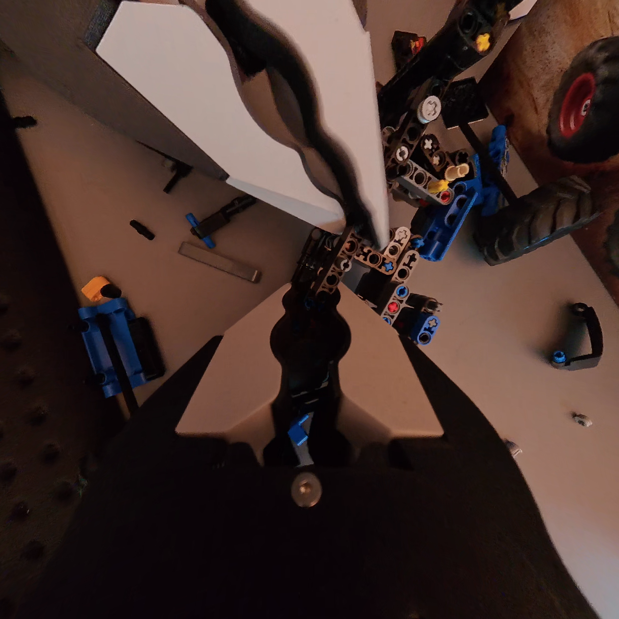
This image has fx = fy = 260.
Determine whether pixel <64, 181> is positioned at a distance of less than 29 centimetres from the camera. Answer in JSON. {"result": true}
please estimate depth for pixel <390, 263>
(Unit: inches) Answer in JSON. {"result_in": 4.8}
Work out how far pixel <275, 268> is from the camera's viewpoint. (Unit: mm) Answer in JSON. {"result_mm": 176}
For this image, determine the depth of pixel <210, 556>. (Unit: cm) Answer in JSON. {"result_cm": 4.1}
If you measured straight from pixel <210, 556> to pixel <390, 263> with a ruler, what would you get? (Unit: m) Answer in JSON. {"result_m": 0.115}
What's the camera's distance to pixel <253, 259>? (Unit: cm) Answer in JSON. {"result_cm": 17.6}
